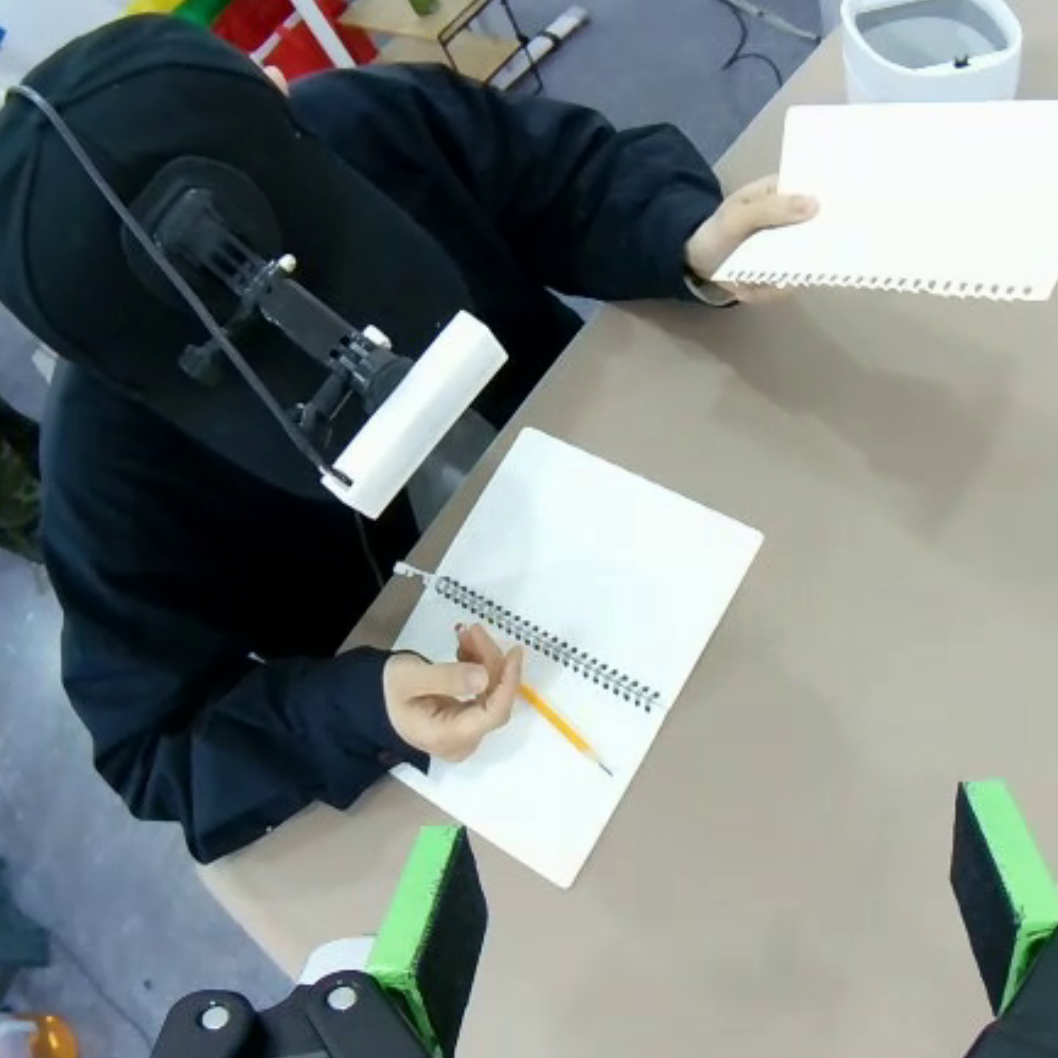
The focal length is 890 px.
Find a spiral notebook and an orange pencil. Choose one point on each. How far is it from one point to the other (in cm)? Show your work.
Spiral notebook: at (590, 565), depth: about 63.2 cm
Orange pencil: at (529, 695), depth: about 60.0 cm
Gap across the image: about 9.8 cm
Depth gap = 63.2 - 60.0 = 3.2 cm
Straight-line distance = sqrt(gap across the image^2 + depth gap^2) = sqrt(9.8^2 + 3.2^2) = 10.3 cm
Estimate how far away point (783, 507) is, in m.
0.64
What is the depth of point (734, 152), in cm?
72.7
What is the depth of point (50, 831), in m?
1.54
